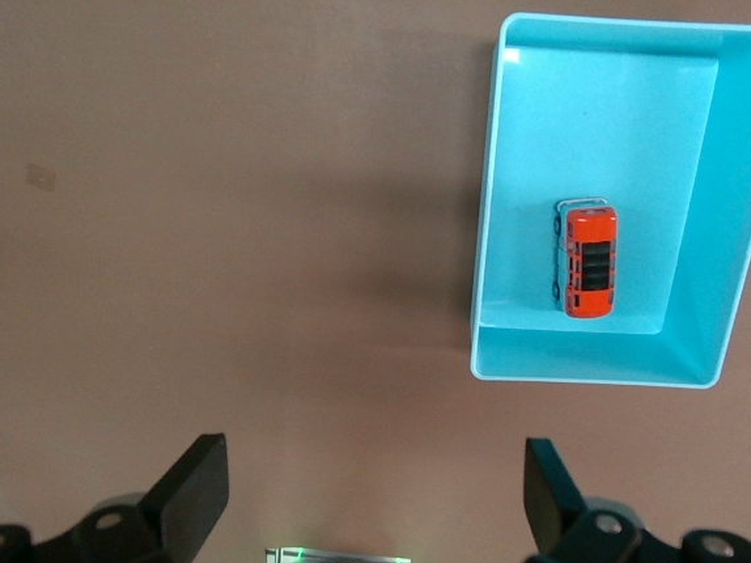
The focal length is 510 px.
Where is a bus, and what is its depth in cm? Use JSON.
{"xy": [588, 262], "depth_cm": 49.0}
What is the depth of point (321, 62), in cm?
49.0
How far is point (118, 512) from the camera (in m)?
0.109
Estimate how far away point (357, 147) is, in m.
0.514
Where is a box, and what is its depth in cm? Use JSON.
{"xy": [648, 121], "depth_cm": 50.6}
